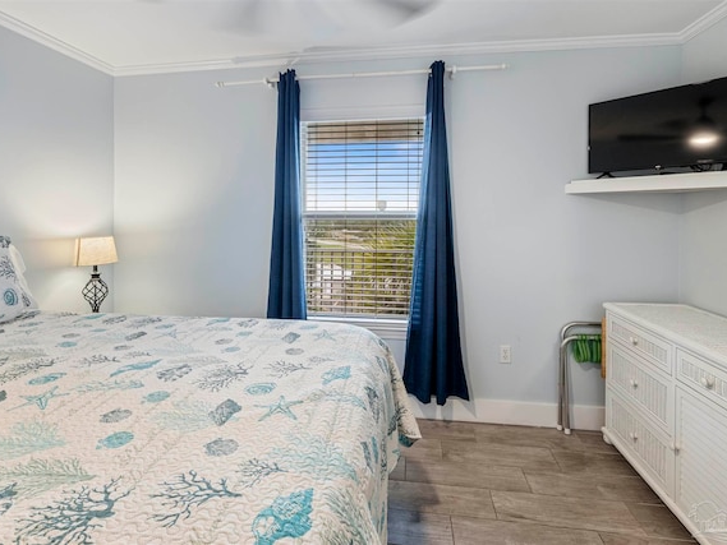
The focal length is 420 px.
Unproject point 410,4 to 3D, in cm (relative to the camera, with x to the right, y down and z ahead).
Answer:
(25, -144, 226)

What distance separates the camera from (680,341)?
1854 mm

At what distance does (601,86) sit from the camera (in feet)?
8.96

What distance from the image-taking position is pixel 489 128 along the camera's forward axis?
9.28ft

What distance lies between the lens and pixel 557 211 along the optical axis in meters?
2.79

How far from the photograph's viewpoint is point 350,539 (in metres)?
0.75

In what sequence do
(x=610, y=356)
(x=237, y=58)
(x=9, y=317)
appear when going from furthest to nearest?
(x=237, y=58) → (x=610, y=356) → (x=9, y=317)

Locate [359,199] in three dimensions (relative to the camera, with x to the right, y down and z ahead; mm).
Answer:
(-31, -529, 3051)

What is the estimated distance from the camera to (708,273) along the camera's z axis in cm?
243

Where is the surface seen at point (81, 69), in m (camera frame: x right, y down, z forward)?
(-1.99, -1.43, 2.90)

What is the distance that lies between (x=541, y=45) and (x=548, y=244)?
1.28 m

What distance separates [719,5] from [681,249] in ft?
4.43

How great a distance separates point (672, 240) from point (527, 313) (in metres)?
0.99

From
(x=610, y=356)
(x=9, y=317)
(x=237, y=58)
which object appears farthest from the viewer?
(x=237, y=58)

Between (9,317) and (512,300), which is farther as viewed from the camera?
(512,300)

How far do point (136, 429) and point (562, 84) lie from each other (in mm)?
3005

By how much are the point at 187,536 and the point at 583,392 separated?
2824mm

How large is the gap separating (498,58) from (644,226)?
144 centimetres

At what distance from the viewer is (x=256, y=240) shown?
310 cm

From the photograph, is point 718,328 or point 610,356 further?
point 610,356

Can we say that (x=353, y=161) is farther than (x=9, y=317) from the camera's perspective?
Yes

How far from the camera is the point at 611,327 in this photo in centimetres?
253

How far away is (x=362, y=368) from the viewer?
59.3 inches
